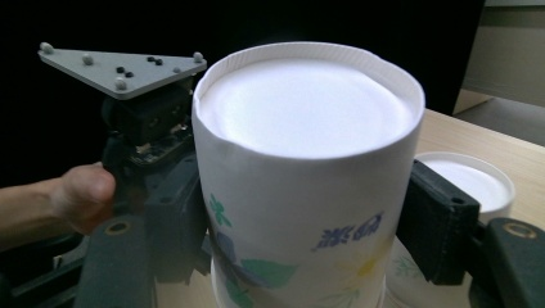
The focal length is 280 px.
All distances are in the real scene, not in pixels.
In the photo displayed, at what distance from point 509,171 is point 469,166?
0.33 m

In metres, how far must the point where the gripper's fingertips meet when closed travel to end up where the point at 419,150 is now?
0.44

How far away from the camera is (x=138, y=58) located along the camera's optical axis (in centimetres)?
16.5

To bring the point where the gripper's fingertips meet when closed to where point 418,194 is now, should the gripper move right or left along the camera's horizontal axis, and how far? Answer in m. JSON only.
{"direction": "right", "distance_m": 0.032}

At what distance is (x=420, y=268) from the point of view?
0.08m

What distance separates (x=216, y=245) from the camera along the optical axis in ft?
0.25

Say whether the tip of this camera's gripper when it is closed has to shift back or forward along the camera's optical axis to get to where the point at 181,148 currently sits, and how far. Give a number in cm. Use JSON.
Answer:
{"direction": "forward", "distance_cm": 7.9}

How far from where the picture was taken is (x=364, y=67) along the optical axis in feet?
0.27

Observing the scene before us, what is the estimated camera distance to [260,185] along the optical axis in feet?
0.18

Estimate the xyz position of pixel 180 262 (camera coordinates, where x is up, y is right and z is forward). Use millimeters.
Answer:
(-28, -24, 72)

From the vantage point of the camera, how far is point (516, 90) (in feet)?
4.61

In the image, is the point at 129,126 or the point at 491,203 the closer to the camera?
the point at 491,203

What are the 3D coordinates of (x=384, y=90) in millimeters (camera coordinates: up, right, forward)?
(17, 30, 74)

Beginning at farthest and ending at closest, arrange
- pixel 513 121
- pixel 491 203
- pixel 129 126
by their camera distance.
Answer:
pixel 513 121 > pixel 129 126 > pixel 491 203

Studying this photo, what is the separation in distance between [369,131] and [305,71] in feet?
0.10

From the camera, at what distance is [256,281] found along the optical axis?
72 millimetres

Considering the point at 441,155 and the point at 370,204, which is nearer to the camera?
the point at 370,204

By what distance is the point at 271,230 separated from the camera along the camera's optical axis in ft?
0.20

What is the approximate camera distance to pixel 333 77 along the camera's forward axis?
79mm

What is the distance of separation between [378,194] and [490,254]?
0.03m

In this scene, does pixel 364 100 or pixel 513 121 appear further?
pixel 513 121

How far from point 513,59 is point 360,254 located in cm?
181.7

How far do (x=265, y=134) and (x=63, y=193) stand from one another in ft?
0.61

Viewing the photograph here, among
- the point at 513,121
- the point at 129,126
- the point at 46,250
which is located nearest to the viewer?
the point at 129,126

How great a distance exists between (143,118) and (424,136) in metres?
0.51

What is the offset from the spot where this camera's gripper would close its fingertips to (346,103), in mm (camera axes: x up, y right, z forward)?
(19, 10, -42)

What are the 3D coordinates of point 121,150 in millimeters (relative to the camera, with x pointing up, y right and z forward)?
(2, -96, 178)
